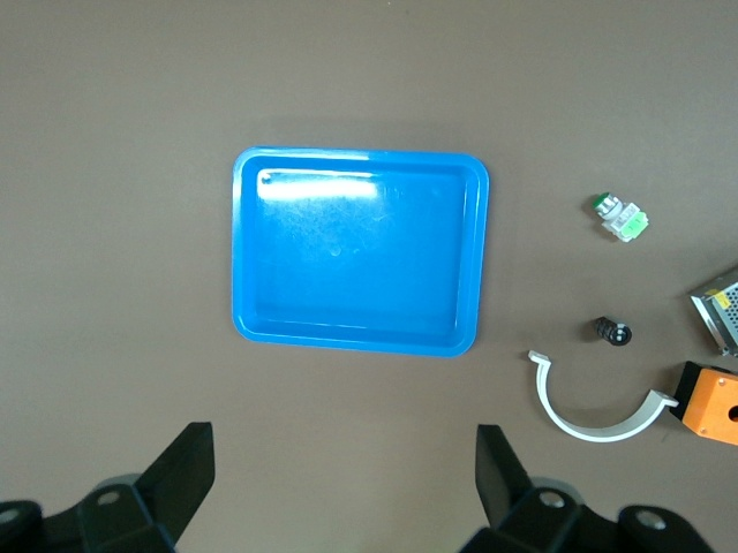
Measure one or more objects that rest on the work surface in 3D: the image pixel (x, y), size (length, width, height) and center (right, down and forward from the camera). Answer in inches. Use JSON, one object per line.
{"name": "green and white connector", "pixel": [626, 221], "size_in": [2.6, 1.6, 1.1], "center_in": [12.3, -3.1, 22.1]}
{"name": "black cylindrical part", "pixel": [616, 333], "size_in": [1.2, 1.0, 2.0], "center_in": [12.2, 2.7, 22.5]}
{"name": "blue plastic tray", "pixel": [360, 250], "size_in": [12.9, 10.3, 1.1], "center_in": [-0.7, -1.3, 23.8]}

